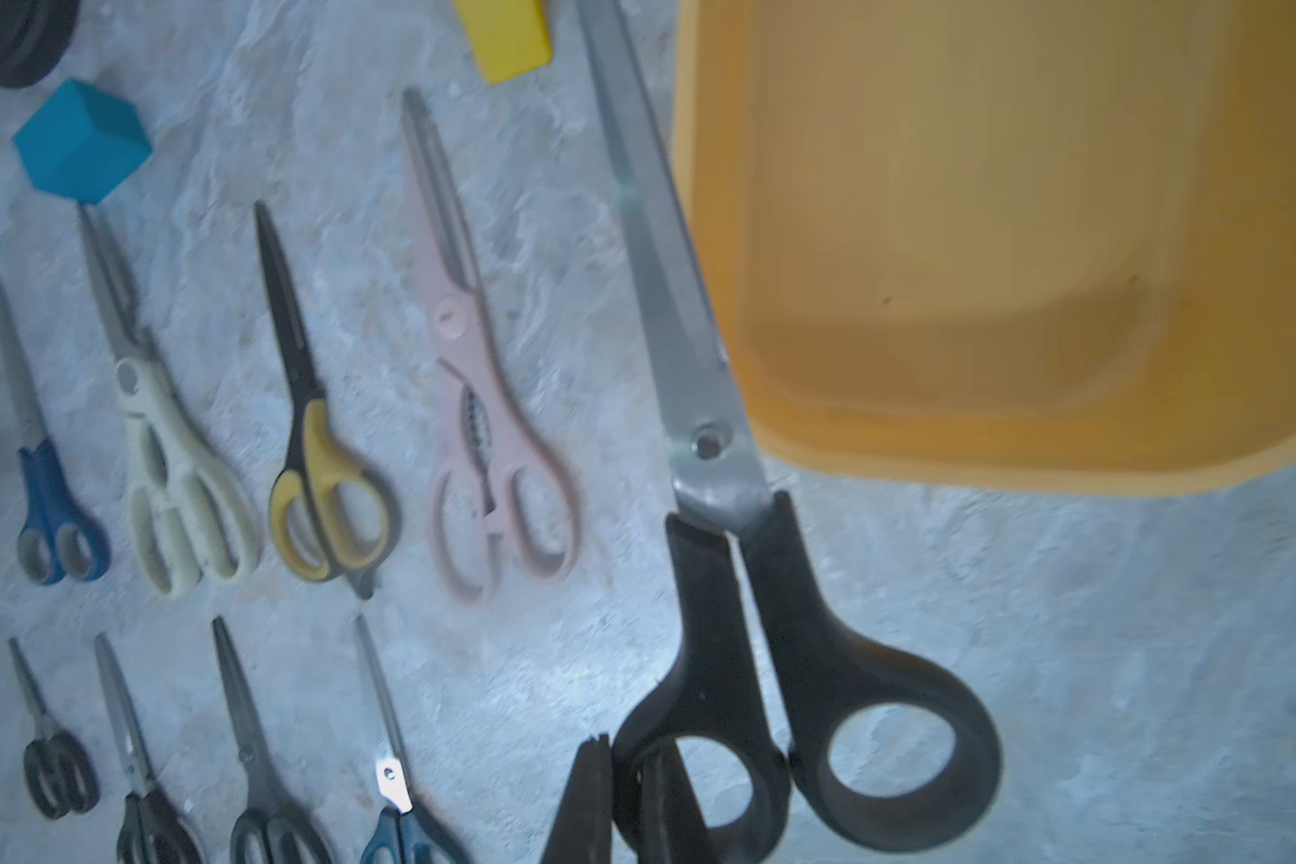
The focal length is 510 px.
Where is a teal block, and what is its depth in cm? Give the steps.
Pixel: (83, 145)
Edges: (37, 187), (124, 100)
Apparent size = sqrt((124 - 37)^2 + (187 - 100)^2) = 123 px
Actual size ≈ 5.9 cm
Depth = focal length * actual size / apparent size = 510 * 5.9 / 123 = 24.5 cm
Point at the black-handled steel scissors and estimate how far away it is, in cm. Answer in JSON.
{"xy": [841, 673], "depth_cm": 8.6}
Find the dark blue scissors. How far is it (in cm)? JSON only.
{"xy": [62, 540], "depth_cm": 31.8}
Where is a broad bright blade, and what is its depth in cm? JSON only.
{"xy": [724, 498], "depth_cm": 8.5}
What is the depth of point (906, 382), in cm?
18.8
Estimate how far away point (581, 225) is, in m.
0.22
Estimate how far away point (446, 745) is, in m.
0.27
